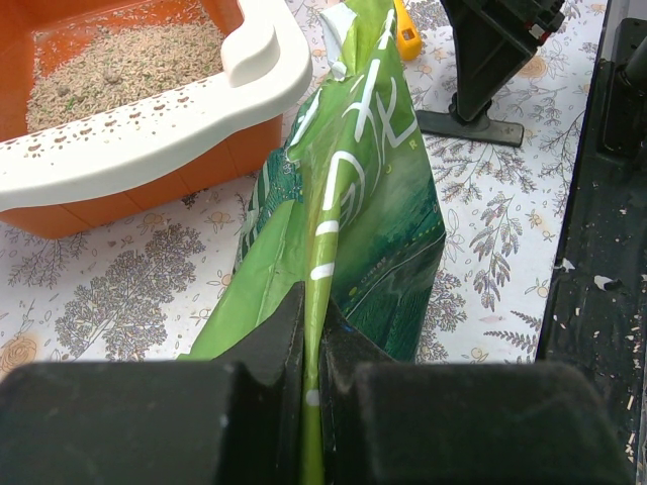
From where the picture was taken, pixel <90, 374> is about 3 cm away.
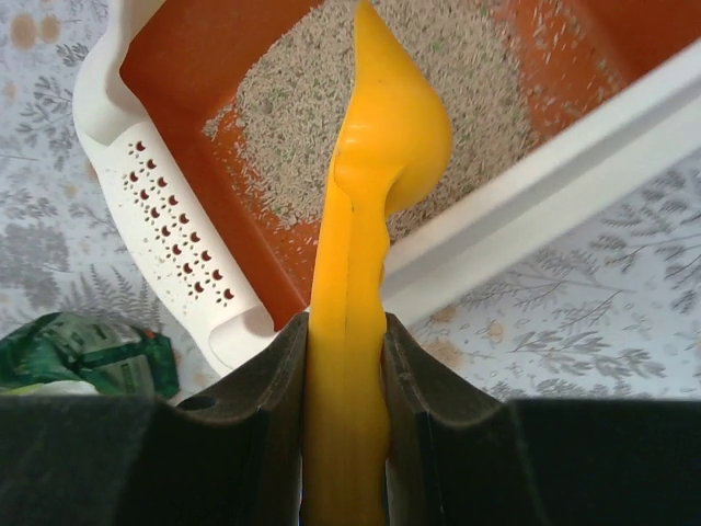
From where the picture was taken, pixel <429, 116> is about 16 cm away.
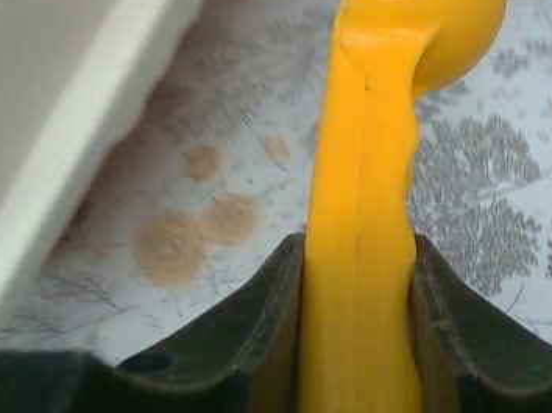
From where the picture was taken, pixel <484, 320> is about 9 cm away.
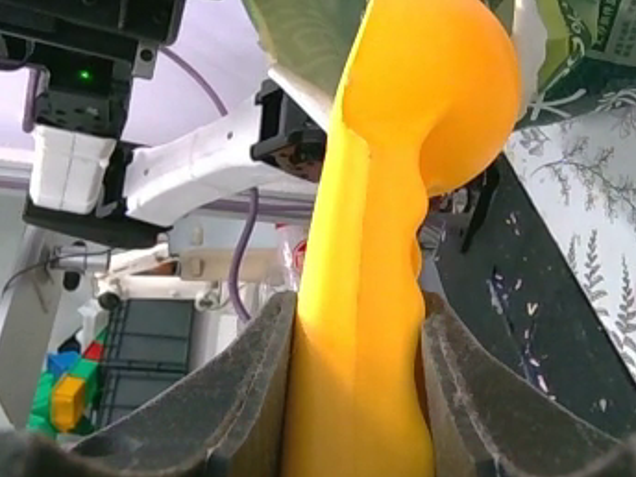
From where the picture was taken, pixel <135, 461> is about 7 cm away.
